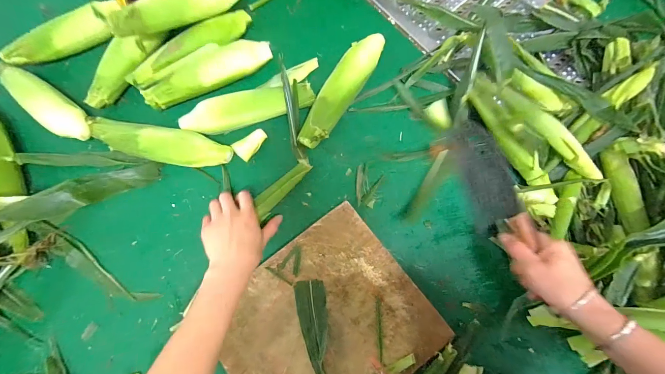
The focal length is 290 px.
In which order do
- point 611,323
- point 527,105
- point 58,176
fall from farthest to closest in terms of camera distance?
point 58,176, point 527,105, point 611,323

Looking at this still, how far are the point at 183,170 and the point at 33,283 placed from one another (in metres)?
0.283

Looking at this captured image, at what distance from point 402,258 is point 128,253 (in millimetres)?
446

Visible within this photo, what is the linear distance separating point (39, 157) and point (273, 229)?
43.2 centimetres

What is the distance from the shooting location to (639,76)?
0.442 metres

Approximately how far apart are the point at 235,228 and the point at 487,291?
0.396 meters

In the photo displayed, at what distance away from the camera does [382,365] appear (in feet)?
1.370

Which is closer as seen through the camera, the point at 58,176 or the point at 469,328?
the point at 469,328

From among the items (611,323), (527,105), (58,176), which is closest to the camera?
(611,323)

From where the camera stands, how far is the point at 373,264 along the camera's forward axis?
45.0 cm

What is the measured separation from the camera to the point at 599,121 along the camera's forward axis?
0.459 m

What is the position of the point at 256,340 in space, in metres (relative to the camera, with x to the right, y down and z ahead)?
(-0.113, 0.228, 0.428)

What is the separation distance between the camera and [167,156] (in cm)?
46.4

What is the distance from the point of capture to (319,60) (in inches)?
21.56

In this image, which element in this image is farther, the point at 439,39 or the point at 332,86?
the point at 439,39

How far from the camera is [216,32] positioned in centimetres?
49.9

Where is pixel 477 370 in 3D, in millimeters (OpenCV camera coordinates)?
(211, 267, 418)

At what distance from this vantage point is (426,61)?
19.46 inches

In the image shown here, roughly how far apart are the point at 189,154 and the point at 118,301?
0.837ft

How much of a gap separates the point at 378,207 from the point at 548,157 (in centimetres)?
29.2

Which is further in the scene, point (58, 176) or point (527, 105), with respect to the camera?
point (58, 176)

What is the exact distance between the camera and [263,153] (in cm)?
51.5

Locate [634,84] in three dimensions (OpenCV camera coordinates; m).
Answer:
(0.460, -0.157, 0.438)
